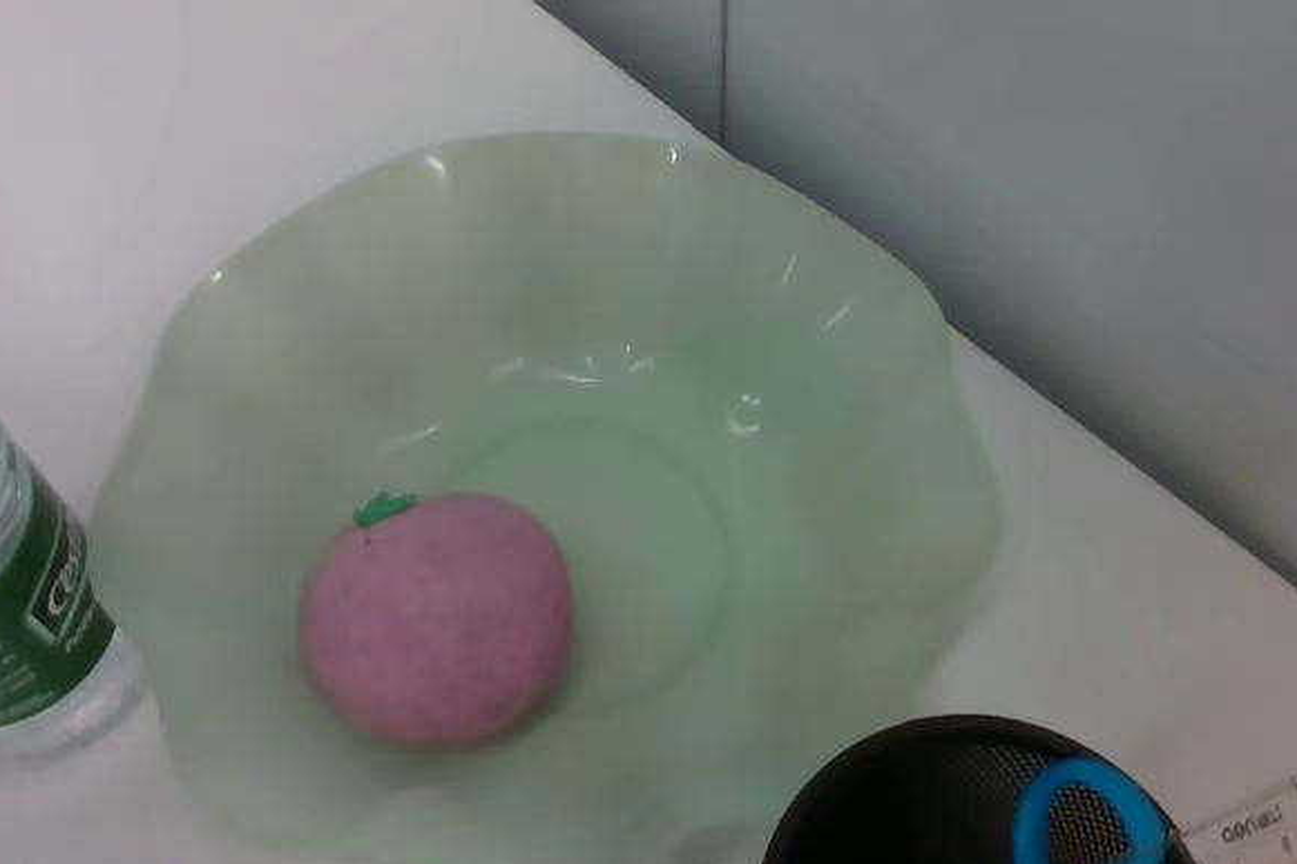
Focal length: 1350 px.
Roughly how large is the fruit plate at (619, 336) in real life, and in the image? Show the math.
Actual span ≈ 21.9 cm
Opposite edges: (174, 753), (907, 270)
Apparent span = √((907 - 174)² + (753 - 270)²) = 878 px
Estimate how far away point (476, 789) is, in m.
0.35
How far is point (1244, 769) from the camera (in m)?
0.36
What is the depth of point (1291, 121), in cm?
30.7
